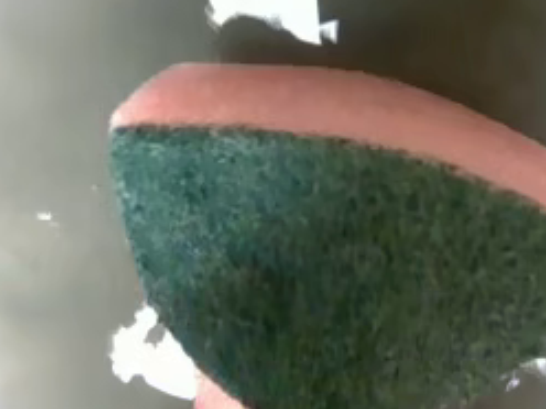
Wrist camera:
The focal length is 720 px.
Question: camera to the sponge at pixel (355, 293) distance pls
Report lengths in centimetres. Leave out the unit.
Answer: 7.7

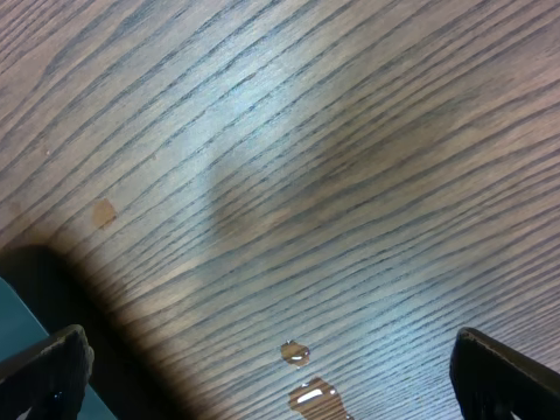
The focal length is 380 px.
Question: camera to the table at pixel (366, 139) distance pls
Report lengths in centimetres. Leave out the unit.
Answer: 17.5

